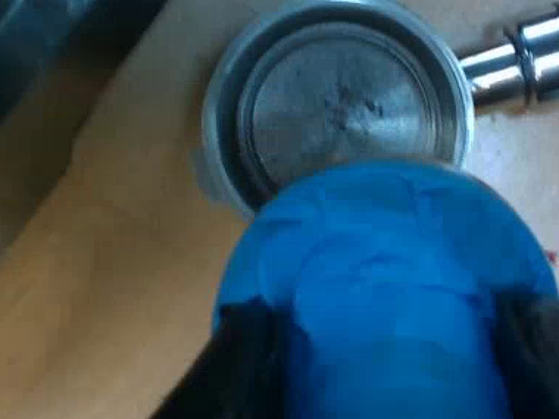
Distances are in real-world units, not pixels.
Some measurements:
the spot at (334,191) / the spot at (402,403) distance - 38 mm
the spot at (334,191) vs the spot at (68,80) farther - The spot at (68,80)
camera depth of the spot at (402,403) - 91 mm
measured distance the spot at (308,238) to the spot at (531,38) - 116 mm
depth separation the spot at (308,238) to the spot at (259,34) - 74 mm
